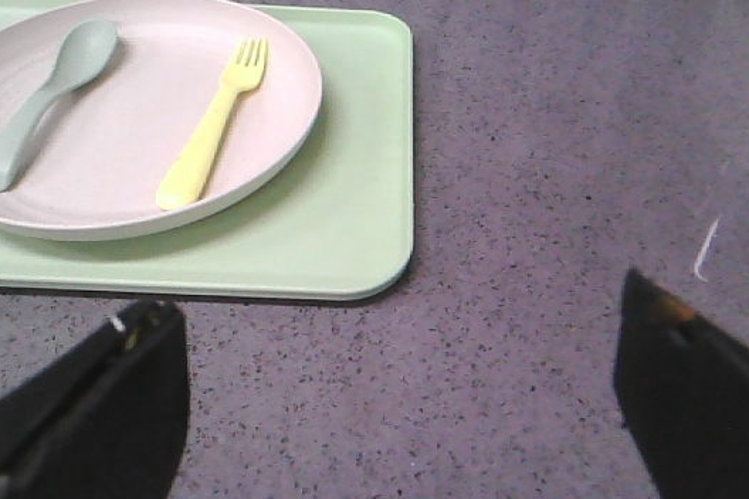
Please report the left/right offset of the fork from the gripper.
Left by 113 mm.
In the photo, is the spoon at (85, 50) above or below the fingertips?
Above.
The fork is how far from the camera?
379 mm.
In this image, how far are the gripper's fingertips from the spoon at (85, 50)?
412 mm.
